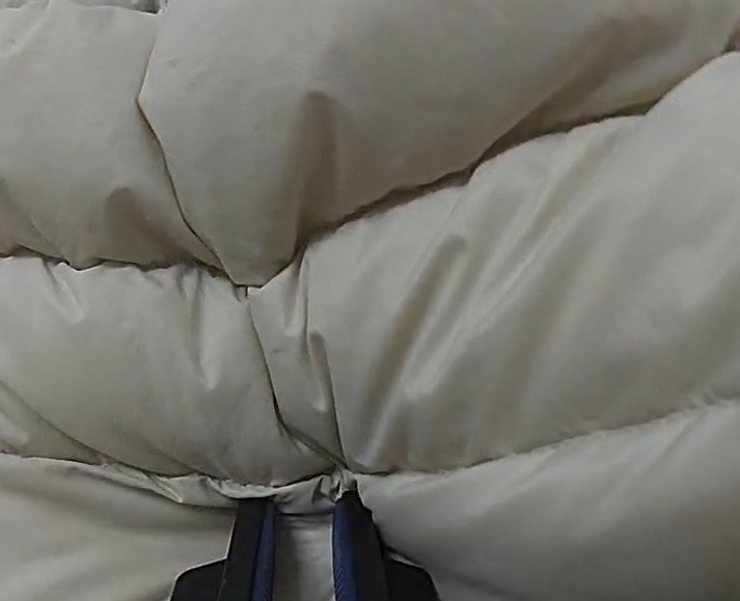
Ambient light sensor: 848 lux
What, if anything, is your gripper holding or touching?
Puffy, quilted fabric

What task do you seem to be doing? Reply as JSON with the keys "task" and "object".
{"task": "gripping or handling a piece of fabric", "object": "puffy quilted item, possibly a jacket or duvet"}

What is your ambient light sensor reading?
The ambient light sensor reads 848 lux.

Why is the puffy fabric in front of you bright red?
It isn't bright red; the fabric is a pale off-white or beige.

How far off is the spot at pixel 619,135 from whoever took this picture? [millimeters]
It's roughly 83 millimeters from the lens.

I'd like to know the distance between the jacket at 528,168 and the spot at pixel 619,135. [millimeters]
approx 14 millimeters

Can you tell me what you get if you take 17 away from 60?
43

